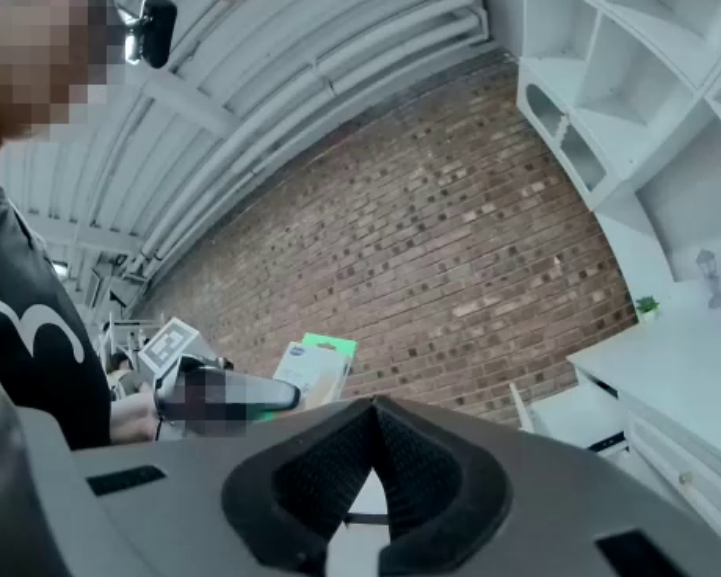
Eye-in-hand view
- closer to camera (point (x=279, y=422) vs the box at (x=312, y=366)): Point (x=279, y=422)
- depth reading for point (x=510, y=281): 38.3 in
- est. distance the box at (x=312, y=366) to point (x=403, y=339): 39.2 in
- est. distance point (x=242, y=279) to point (x=510, y=281): 71.3 in
- farther target (point (x=242, y=279), point (x=582, y=297)): Point (x=242, y=279)
- camera range to point (x=295, y=148): 62.8 in
- point (x=179, y=168) observed depth: 66.2 in
